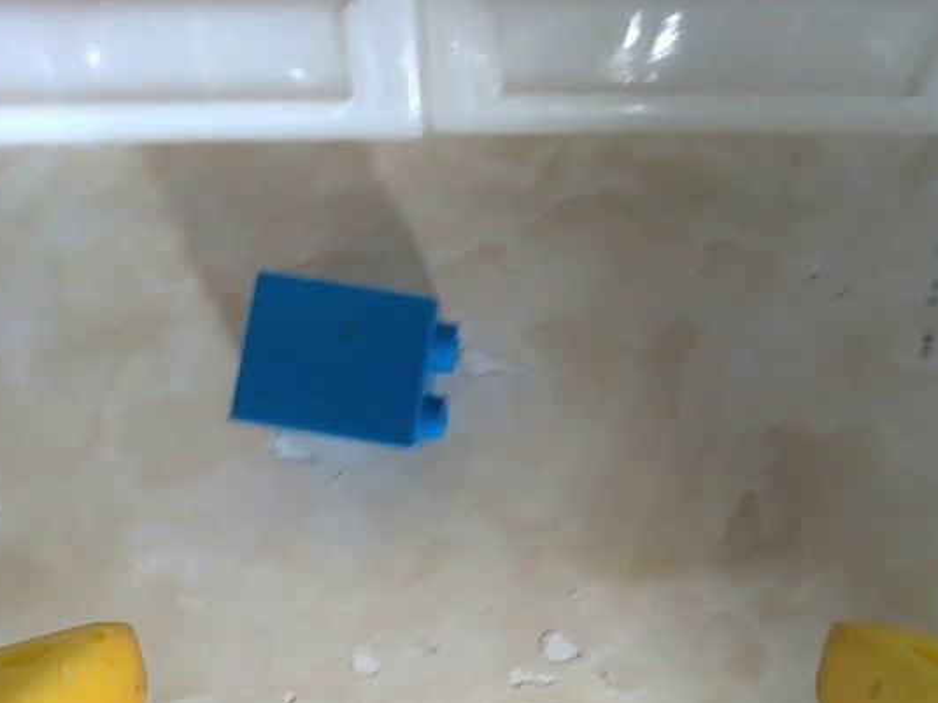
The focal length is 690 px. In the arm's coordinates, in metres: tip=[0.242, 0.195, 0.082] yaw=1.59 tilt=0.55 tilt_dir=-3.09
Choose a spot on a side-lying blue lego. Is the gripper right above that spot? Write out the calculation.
Side-lying blue lego: pixel (344, 360)
Spot straight below the gripper: (486, 572)
Gap right in the picture ~ -0.029 m
Gap up in the picture ~ 0.048 m
Picture right, in the arm's axes = (cos(yaw), sin(yaw)) = (cos(1.59), sin(1.59)) = (-0.019, 1.000)
Picture up, in the arm's axes = (-sin(yaw), cos(yaw)) = (-1.000, -0.019)
Move = gap right * picture right + gap up * picture up = -0.029 * (-0.019, 1.000) + 0.048 * (-1.000, -0.019) = (-0.047, -0.030) m
Target = tip + move = (0.242, 0.195) + (-0.047, -0.030) = (0.195, 0.165) m
Length of the move = sqrt((-0.047)**2 + (-0.030)**2) = 0.056 m
Lined up (within 0.02 m)? 0.056 >= 0.02, so no
